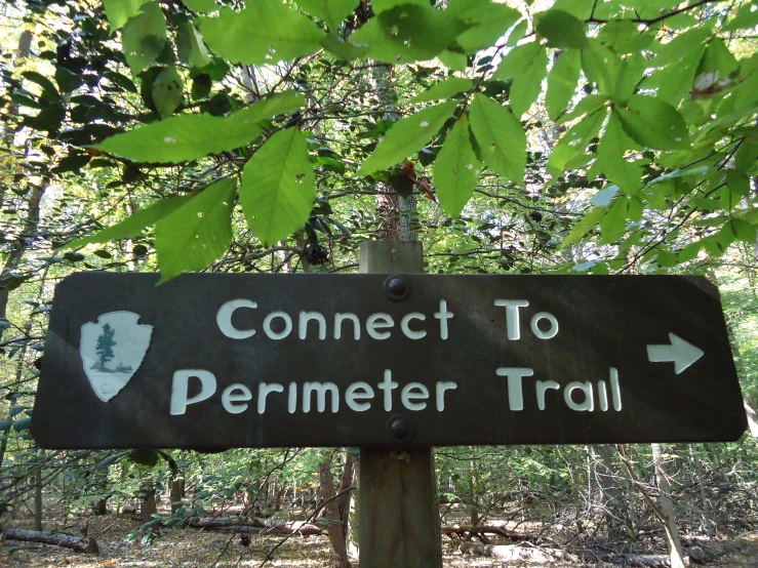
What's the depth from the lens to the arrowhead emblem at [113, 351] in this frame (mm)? 482 millimetres.
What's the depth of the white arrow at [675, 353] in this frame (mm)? 508 millimetres.
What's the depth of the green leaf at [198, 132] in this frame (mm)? 293 millimetres.
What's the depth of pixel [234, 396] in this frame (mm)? 474 millimetres.
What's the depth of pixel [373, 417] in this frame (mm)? 473 millimetres.
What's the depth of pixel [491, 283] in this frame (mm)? 520 millimetres.
